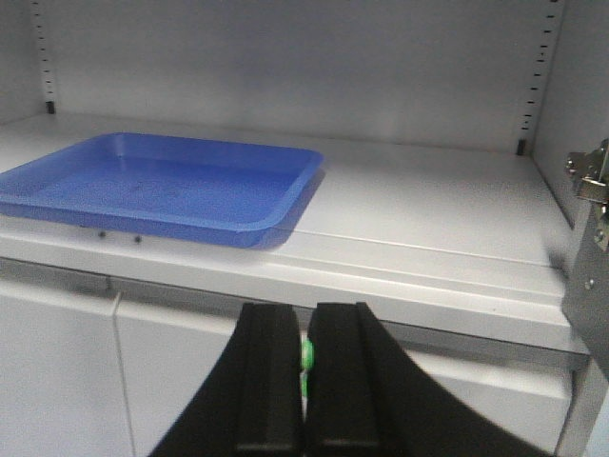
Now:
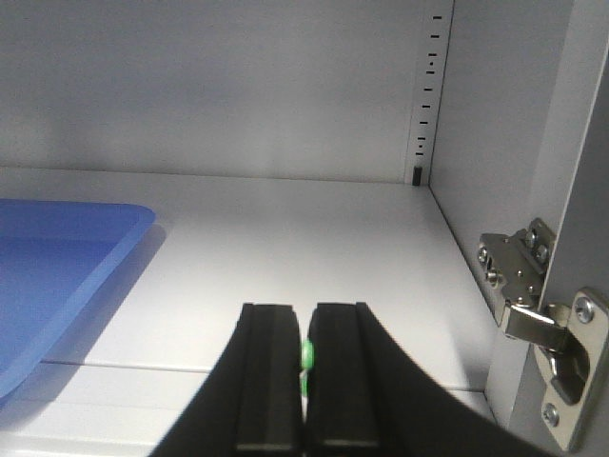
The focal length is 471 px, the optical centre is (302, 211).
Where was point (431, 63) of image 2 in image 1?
[542, 53]
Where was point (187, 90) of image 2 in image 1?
[337, 72]
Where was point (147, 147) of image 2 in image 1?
[301, 116]
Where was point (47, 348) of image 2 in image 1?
[287, 209]
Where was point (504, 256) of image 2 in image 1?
[582, 161]
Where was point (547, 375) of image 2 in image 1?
[599, 215]
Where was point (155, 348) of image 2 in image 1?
[337, 228]
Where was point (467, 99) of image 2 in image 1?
[570, 79]
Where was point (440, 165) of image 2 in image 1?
[542, 136]
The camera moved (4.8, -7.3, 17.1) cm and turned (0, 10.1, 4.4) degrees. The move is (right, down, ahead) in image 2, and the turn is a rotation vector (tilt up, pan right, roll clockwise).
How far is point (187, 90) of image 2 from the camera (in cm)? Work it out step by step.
Match in image 1: (337, 72)
Lens distortion: small
Corrected for the turn = (337, 72) rotated by (0, -10.1, -4.4) degrees = (243, 72)
Shift in x = 243 - 187 = 56 px
Pixels from centre = 243 - 302 = -59 px
Depth = (focal length * move right - pixels from centre * move ahead) / shift = (471 * 4.8 - (-59) * 17.1) / 56 = (2260.8 - (-1008.9)) / 56 = 3269.7 / 56 = 58.4 cm
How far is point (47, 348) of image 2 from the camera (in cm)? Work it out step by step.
Match in image 1: (287, 209)
Lens distortion: small
Corrected for the turn = (287, 209) rotated by (0, -10.1, -4.4) degrees = (203, 213)
Shift in x = 203 - 47 = 156 px
Pixels from centre = 203 - 302 = -99 px
Depth = (focal length * move right - pixels from centre * move ahead) / shift = (471 * 4.8 - (-99) * 17.1) / 156 = (2260.8 - (-1692.9)) / 156 = 3953.7 / 156 = 25.3 cm
